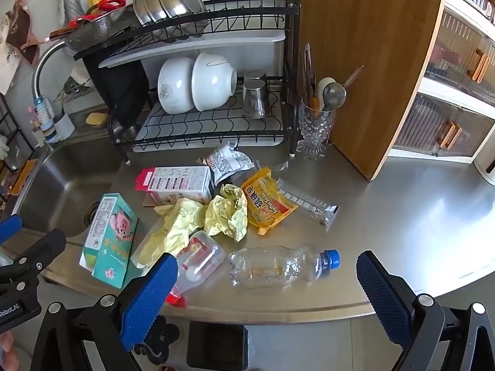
Q1. What's the minimum gripper opening that fits around the yellow wrapper located at (227, 211)? Use a full sentence.
A1. The yellow wrapper located at (227, 211) measures 6.4 cm across.

Q2. From the camera, how far is the yellow wrapper located at (227, 211)? Use a full sentence.
A2. From where the picture was taken, the yellow wrapper located at (227, 211) is about 34.7 cm away.

Q3. Please tell me the depth of the yellow snack packet located at (269, 208) as seen from the camera. Use a full sentence.
A3. Relative to the camera, the yellow snack packet located at (269, 208) sits at a depth of 36.0 cm.

